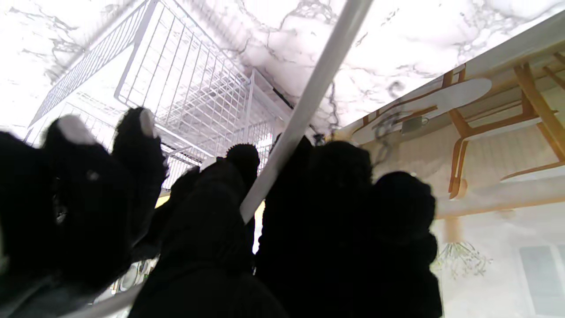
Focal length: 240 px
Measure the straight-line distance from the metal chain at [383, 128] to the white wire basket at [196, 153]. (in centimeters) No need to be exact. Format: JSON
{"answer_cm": 58}
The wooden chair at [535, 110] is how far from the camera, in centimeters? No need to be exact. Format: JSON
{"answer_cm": 46}
